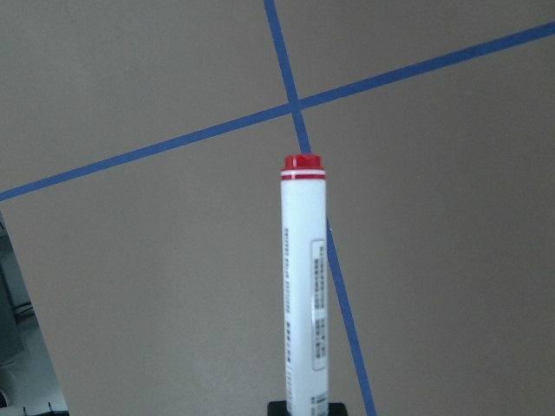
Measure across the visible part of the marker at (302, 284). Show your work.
Physical size ≈ 1.3 cm
Opposite edges: (284, 285), (326, 284)
Apparent size = √((326 − 284)² + (285 − 284)²) = 42 px
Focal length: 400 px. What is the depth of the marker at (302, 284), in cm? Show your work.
Distance = focal length × physical size ÷ apparent size = 400 × 1.3 ÷ 42 = 12.4 cm
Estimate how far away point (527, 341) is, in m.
0.390
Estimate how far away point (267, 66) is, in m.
0.399
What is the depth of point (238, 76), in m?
0.407
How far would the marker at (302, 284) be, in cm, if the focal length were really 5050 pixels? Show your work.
Distance = focal length × physical size ÷ apparent size = 5050 × 1.3 ÷ 42 = 156.3 cm
